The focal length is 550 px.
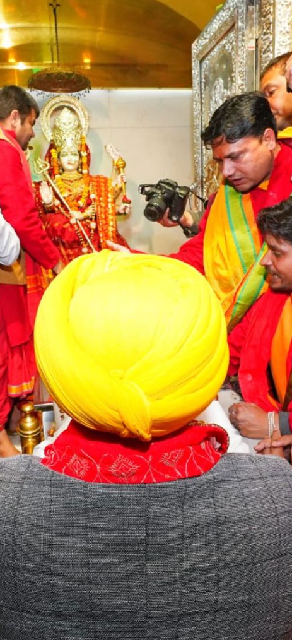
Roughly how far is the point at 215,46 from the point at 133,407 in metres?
3.63

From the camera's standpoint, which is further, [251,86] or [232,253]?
[251,86]

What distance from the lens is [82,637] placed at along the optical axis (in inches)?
23.3

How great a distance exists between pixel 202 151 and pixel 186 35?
153 cm

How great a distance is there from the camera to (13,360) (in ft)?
8.30

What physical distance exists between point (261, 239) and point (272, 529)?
160 centimetres

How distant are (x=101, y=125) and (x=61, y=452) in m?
4.82

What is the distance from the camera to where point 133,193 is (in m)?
5.19

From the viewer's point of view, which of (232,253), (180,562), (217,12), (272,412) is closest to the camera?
(180,562)

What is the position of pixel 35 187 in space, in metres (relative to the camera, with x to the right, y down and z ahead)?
(-0.82, -0.99, 4.11)

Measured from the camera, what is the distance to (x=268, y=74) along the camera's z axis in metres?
2.38

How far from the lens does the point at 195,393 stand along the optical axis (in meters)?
0.61

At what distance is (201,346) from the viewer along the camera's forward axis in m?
0.58

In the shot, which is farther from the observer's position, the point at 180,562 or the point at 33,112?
the point at 33,112

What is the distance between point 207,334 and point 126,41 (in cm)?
491

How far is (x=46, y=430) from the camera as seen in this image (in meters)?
2.25

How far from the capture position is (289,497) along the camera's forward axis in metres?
0.62

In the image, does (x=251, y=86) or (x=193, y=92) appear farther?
(x=193, y=92)

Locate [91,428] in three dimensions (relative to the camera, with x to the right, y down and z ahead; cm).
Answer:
(-6, 12, 63)

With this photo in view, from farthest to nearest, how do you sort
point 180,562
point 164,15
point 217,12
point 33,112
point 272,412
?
point 164,15 → point 217,12 → point 33,112 → point 272,412 → point 180,562

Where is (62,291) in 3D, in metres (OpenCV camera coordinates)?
(-0.09, -0.03, 0.61)

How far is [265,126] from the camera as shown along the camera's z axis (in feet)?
6.35

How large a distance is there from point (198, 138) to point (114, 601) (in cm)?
382
